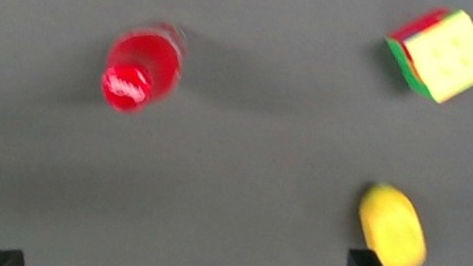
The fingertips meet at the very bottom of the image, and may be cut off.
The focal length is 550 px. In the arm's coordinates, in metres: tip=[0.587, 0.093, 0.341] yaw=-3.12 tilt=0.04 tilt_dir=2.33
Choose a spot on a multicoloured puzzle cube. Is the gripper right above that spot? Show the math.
Multicoloured puzzle cube: pixel (439, 51)
Spot straight below the gripper: (196, 71)
Offset right in the image ≈ 0.201 m
Offset up in the image ≈ 0.020 m
Image right, in the arm's axes = (cos(yaw), sin(yaw)) = (cos(-3.12), sin(-3.12)) = (-1.000, -0.022)
Image up, in the arm's axes = (-sin(yaw), cos(yaw)) = (0.022, -1.000)
Move = offset right × image right + offset up × image up = 0.201 × (-1.000, -0.022) + 0.020 × (0.022, -1.000) = (-0.201, -0.024) m
Goal = tip + move = (0.587, 0.093) + (-0.201, -0.024) = (0.386, 0.069) m
Length of the move = √((-0.201)² + (-0.024)²) = 0.202 m
Lined up (within 0.02 m)? 0.202 ≥ 0.02, so no
